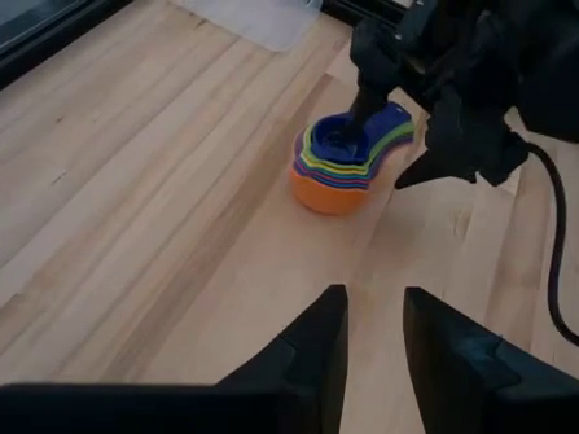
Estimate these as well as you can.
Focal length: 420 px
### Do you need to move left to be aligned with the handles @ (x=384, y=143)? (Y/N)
N.

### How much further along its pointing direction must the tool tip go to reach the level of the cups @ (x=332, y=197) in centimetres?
28.6

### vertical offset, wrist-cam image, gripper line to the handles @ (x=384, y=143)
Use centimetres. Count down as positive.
-0.3

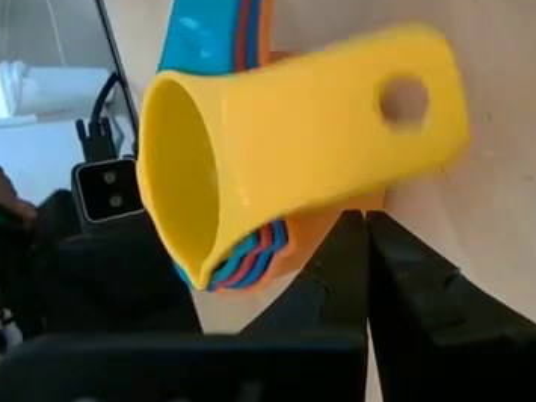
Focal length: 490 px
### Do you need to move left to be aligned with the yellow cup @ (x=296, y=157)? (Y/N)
Y.

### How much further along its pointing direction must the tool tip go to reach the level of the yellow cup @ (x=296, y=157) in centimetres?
1.1

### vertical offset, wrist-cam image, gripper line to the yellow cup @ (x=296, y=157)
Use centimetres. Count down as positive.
-1.2

